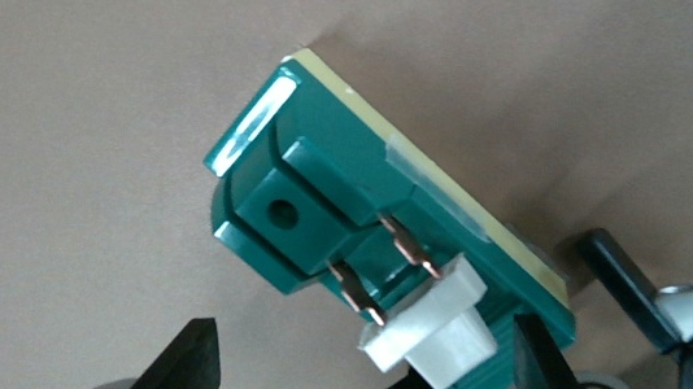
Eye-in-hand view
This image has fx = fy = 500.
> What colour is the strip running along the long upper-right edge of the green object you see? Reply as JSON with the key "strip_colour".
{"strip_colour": "pale yellow"}
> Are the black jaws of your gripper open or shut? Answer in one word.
Open
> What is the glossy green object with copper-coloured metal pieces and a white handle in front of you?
It looks like an electrical knife switch.
> how much do we shift the wrist sideways to center the fingers on the lever at (435, 339)
[inches] Use a full sentence.
To line the gripper up with the lever at (435, 339), it needs to move 0.8 in to the right.
